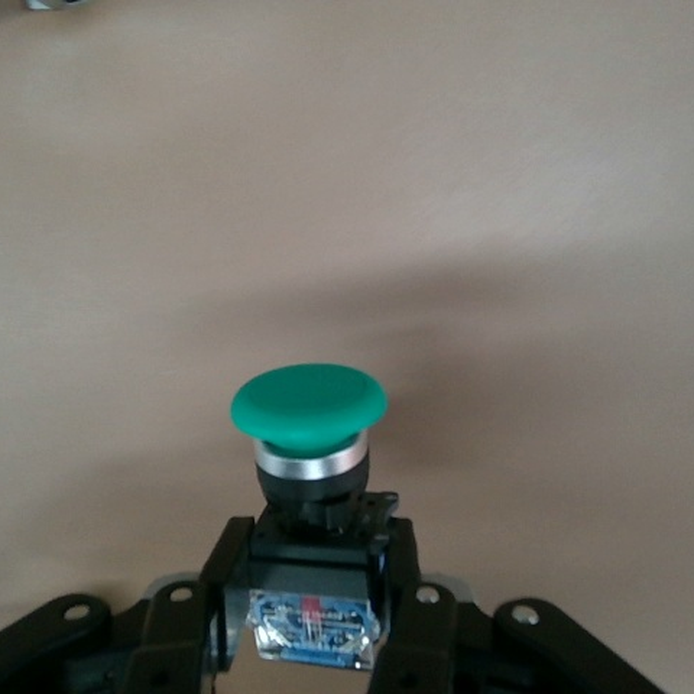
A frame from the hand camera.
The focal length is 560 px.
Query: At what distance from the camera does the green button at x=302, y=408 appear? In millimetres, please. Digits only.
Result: 137
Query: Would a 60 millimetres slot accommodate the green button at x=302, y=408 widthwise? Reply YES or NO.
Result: YES
